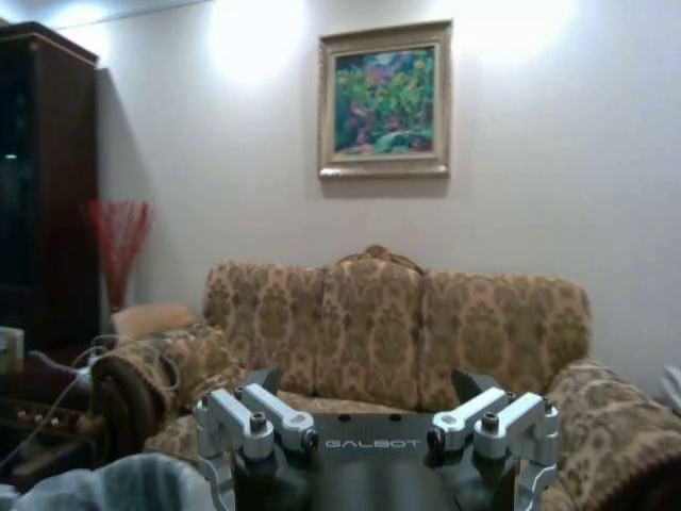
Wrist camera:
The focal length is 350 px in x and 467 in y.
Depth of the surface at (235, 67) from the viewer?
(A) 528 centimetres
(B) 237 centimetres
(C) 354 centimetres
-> (B) 237 centimetres
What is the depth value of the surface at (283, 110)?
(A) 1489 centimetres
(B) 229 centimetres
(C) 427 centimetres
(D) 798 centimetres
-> (B) 229 centimetres
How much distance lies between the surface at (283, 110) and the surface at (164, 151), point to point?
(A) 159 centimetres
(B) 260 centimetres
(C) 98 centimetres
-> (C) 98 centimetres
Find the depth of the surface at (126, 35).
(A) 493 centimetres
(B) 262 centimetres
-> (B) 262 centimetres
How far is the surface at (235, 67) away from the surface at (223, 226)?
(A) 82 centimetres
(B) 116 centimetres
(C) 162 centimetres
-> (A) 82 centimetres
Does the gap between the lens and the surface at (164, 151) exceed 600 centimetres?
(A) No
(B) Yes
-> (A) No
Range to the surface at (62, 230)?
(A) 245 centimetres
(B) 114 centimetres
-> (A) 245 centimetres
